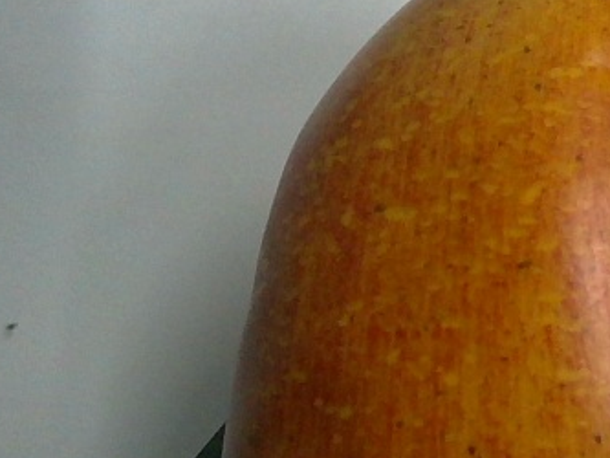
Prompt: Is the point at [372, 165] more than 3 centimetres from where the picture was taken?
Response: Yes.

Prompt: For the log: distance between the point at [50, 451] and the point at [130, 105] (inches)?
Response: 2.5 inches.

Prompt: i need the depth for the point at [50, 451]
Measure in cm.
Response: 12.0 centimetres.

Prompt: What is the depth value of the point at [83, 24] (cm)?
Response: 15.3 centimetres.

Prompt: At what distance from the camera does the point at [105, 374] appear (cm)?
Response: 12.4 centimetres.

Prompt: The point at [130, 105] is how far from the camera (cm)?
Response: 14.6 centimetres.

